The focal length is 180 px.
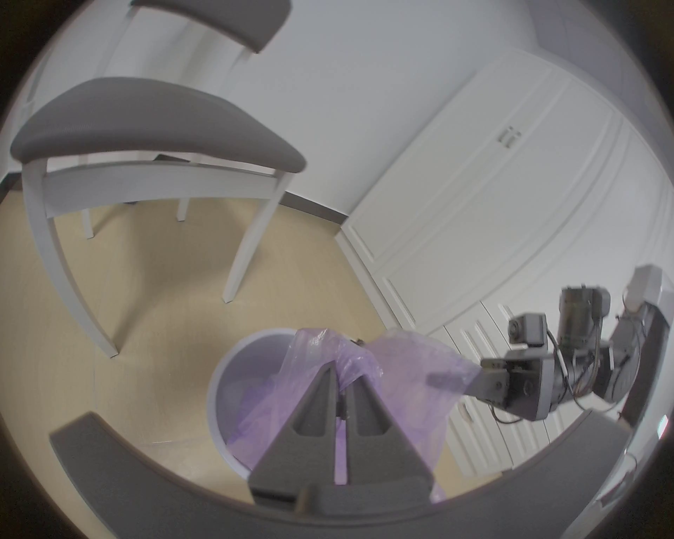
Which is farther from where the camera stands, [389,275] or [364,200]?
[364,200]

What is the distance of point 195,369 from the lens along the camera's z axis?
31.4 centimetres

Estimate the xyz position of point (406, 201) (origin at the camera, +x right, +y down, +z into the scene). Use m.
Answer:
(0.349, -0.346, 0.852)

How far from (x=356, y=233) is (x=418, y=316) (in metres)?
0.580

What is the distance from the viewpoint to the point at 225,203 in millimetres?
748

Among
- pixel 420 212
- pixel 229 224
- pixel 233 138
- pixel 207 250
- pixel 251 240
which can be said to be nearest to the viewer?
pixel 233 138

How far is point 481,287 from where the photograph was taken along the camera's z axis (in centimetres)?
59.7

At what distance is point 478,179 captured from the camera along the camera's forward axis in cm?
60.5

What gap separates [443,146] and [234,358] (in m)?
1.101

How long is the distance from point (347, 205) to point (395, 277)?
712 millimetres

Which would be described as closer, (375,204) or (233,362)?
(233,362)

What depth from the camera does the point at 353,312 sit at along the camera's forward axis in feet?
2.702

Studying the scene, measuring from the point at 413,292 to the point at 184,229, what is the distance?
970 mm

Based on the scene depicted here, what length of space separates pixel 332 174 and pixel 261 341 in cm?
106.1

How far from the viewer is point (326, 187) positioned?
1111 millimetres

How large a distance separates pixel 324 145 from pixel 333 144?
52 mm

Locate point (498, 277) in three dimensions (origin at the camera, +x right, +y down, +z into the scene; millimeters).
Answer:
(615, 28, 551)

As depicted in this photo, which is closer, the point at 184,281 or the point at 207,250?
the point at 184,281

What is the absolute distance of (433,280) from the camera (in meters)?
0.742

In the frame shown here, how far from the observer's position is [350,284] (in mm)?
957

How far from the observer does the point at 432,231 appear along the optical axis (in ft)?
2.476

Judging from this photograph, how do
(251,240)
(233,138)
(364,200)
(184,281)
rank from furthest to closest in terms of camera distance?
(364,200) > (184,281) > (251,240) > (233,138)

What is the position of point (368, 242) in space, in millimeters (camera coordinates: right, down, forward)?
(175, -155, 1006)
